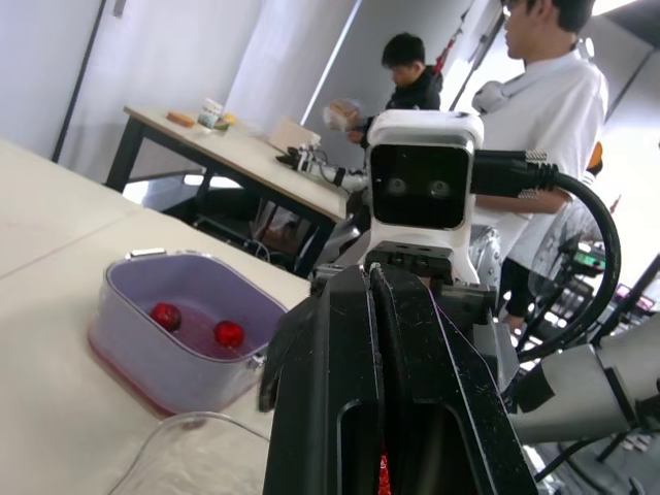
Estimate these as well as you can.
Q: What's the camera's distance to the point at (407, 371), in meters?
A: In this image, the depth of the point at (407, 371) is roughly 0.060 m.
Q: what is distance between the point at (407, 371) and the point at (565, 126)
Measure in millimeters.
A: The Euclidean distance from the point at (407, 371) to the point at (565, 126) measures 1045 mm.
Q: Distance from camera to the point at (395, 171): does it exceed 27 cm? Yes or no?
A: No.
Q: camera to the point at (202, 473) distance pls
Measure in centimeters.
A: The camera is separated from the point at (202, 473) by 27.5 cm.
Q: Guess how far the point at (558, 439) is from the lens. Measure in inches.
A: The range from the camera to the point at (558, 439) is 11.9 in.
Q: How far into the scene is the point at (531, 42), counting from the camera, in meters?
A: Seen from the camera, the point at (531, 42) lies at a depth of 0.951 m.
